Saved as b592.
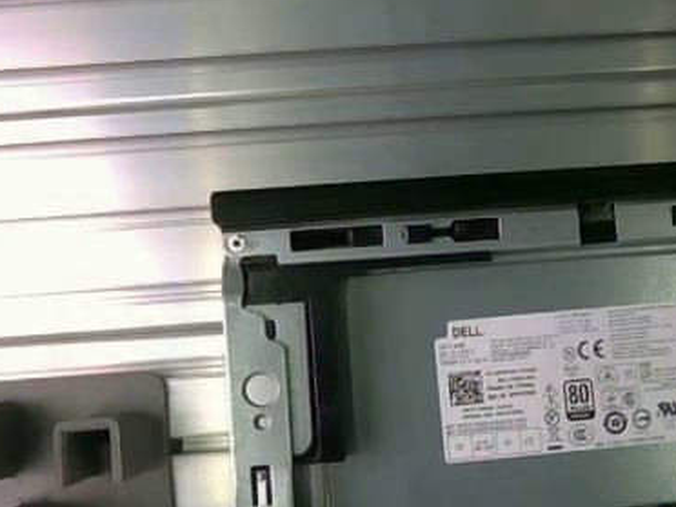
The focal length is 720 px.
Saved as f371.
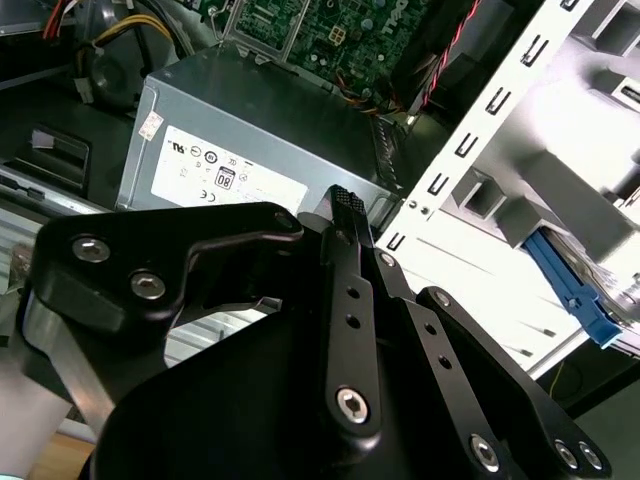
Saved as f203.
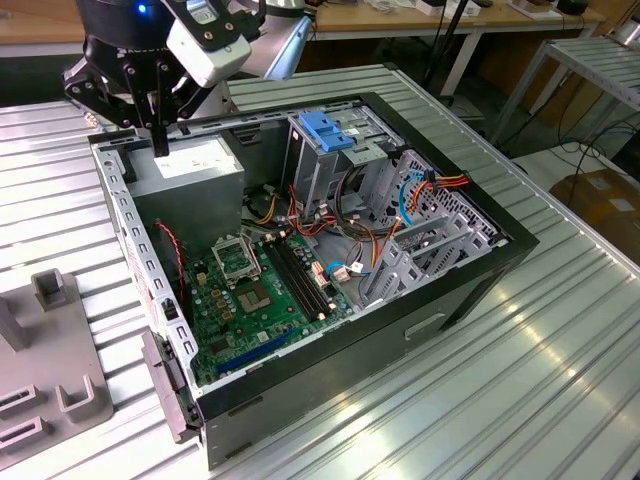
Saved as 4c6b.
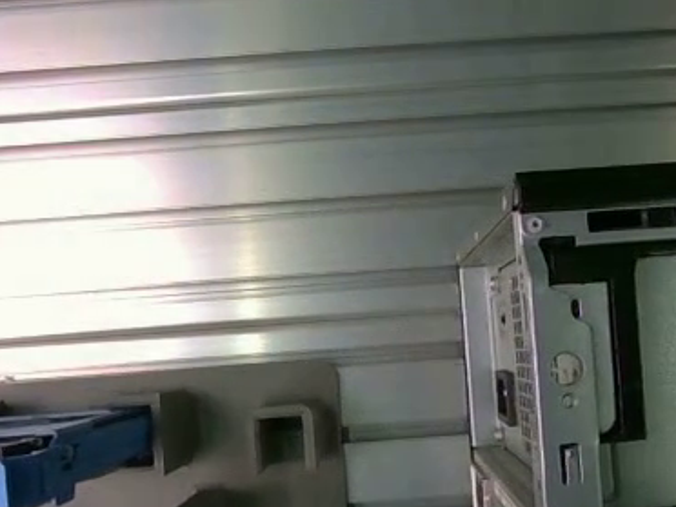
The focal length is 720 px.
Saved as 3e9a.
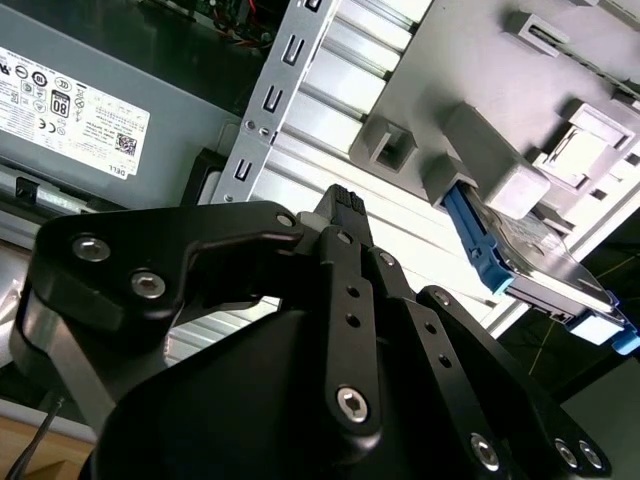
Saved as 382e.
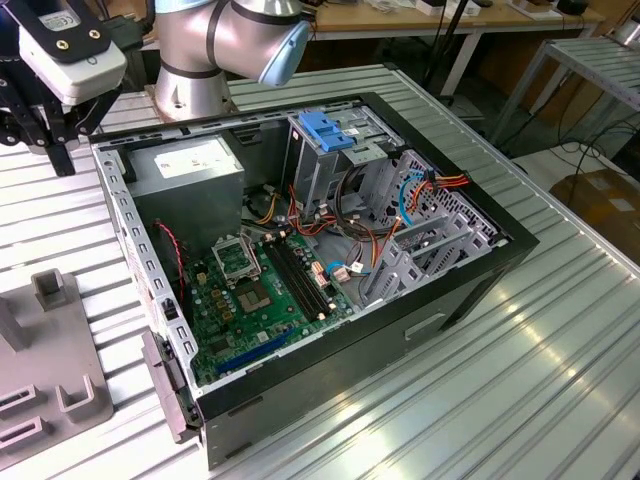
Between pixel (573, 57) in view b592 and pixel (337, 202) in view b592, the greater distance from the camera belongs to pixel (573, 57) in view b592.
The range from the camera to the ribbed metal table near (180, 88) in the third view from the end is 16in.
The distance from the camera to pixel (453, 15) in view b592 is 15in.
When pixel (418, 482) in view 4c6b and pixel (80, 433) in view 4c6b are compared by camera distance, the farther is pixel (418, 482) in view 4c6b.
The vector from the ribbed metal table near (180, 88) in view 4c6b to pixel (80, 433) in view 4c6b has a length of 8in.
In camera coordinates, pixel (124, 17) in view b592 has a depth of 16in.
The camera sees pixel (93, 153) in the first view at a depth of 16in.
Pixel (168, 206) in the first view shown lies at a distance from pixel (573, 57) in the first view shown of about 9in.
